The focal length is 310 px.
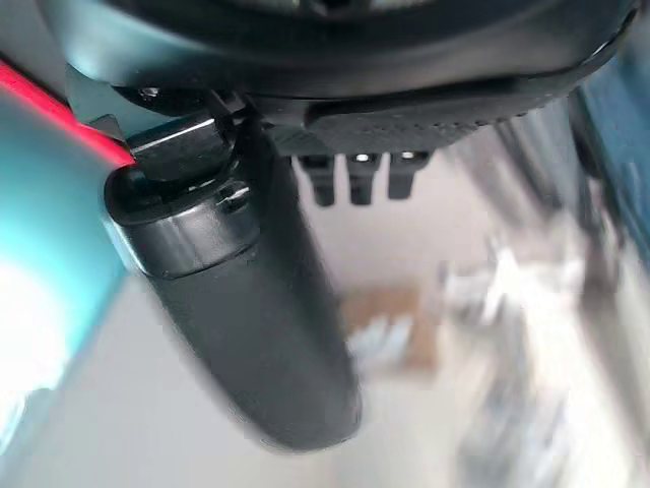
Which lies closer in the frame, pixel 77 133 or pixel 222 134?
pixel 222 134

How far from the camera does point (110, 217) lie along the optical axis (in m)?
0.061

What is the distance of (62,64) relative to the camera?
0.760 m

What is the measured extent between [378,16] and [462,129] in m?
0.036

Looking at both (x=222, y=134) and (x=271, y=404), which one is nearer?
(x=222, y=134)

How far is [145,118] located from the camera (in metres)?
0.058

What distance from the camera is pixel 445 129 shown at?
7.3cm

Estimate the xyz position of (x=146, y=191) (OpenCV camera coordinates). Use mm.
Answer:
(-38, -13, 65)

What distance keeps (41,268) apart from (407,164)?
100.9 cm

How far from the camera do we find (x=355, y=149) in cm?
8.8

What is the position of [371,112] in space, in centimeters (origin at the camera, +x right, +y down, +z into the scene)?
(1.0, -3.0, 6.4)

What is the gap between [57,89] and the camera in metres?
0.815

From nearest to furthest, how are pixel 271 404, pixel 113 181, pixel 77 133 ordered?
pixel 113 181 → pixel 271 404 → pixel 77 133

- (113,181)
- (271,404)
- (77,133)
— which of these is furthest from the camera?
(77,133)

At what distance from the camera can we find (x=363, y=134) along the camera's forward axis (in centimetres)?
7.7

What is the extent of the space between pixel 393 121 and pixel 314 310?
0.051m

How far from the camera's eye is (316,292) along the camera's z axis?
8.4 cm

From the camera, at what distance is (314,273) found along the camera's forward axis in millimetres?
84

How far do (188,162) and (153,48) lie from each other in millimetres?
20

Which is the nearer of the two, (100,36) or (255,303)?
(100,36)

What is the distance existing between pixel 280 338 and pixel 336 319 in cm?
2.3

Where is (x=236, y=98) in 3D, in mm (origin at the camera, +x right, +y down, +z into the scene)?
(-18, -32, 64)
